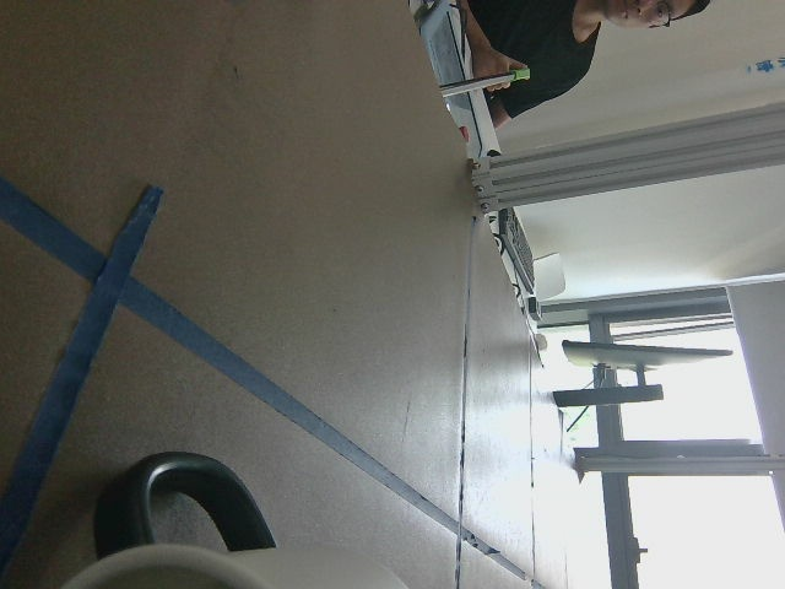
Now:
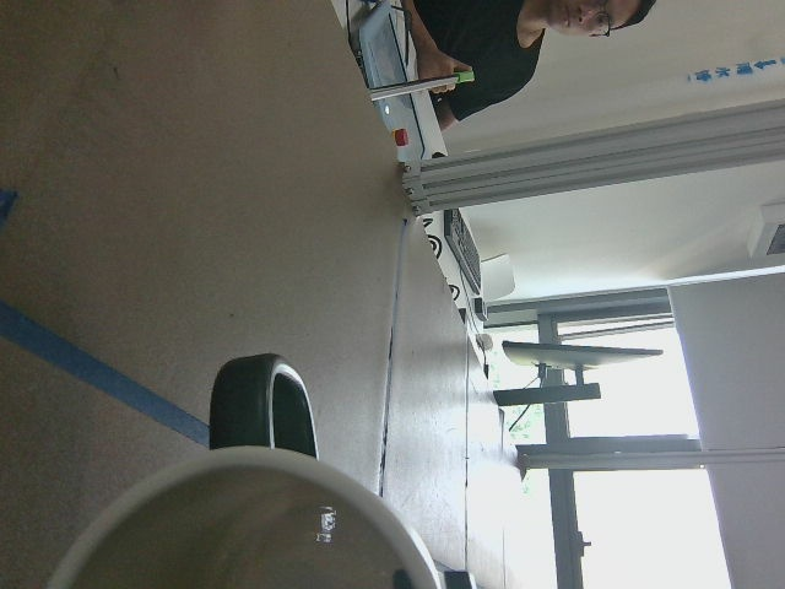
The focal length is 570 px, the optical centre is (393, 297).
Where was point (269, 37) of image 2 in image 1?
[357, 36]
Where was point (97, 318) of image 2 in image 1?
[228, 310]
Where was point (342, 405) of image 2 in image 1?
[427, 401]
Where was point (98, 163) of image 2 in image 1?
[225, 160]
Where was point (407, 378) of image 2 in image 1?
[480, 376]
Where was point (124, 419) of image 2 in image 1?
[251, 409]
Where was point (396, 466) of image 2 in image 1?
[473, 464]
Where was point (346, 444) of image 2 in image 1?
[431, 441]
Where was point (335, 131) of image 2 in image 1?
[413, 129]
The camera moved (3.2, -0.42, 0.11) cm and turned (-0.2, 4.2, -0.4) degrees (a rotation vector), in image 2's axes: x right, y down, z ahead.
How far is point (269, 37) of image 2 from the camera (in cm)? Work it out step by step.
Match in image 1: (357, 36)
Lens distortion: small
Without the rotation = (357, 36) rotated by (0.2, -4.2, 0.4) degrees = (317, 31)
Disparity in x = 317 - 269 = 48 px
Pixels from centre = 317 - 393 = -76 px
Depth = (focal length * move right - pixels from centre * move ahead) / disparity = (570 * 3.2 - (-76) * 0.11) / 48 = (1824 - (-8.36)) / 48 = 1832.36 / 48 = 38.2 cm
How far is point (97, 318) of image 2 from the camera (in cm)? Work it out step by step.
Match in image 1: (228, 310)
Lens distortion: small
Without the rotation = (228, 310) rotated by (0.2, -4.2, 0.4) degrees = (182, 307)
Disparity in x = 182 - 97 = 85 px
Pixels from centre = 182 - 393 = -211 px
Depth = (focal length * move right - pixels from centre * move ahead) / disparity = (570 * 3.2 - (-211) * 0.11) / 85 = (1824 - (-23.21)) / 85 = 1847.21 / 85 = 21.7 cm
